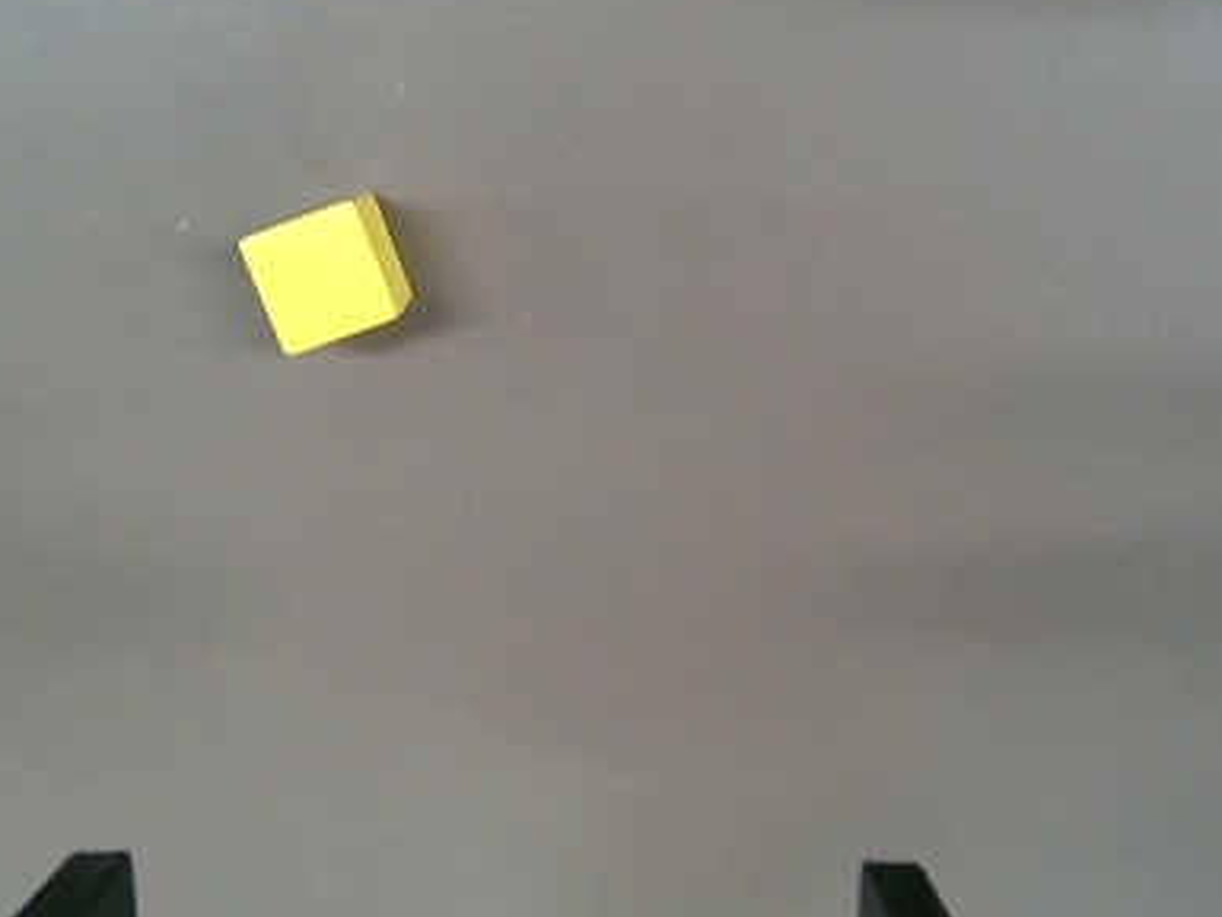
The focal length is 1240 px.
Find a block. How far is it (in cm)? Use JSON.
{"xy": [323, 265], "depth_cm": 48.4}
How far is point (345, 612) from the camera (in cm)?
57.9
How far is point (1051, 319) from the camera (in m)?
0.530
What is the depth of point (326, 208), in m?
0.480
